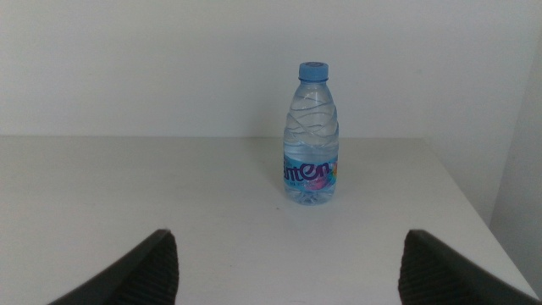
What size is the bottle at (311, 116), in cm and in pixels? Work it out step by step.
True span ≈ 16.5 cm
Edges: (311, 62), (311, 204)
Apparent span = 204 - 62 = 142 px
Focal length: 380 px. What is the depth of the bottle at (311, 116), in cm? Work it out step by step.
Distance = focal length · true span / apparent span = 380 · 16.5 / 142 = 44.2 cm
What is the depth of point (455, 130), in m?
0.632
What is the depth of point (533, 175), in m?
0.578
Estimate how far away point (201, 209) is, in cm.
45.5
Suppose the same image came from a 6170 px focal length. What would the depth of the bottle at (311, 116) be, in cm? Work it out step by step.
Distance = focal length · true span / apparent span = 6170 · 16.5 / 142 = 716.9 cm
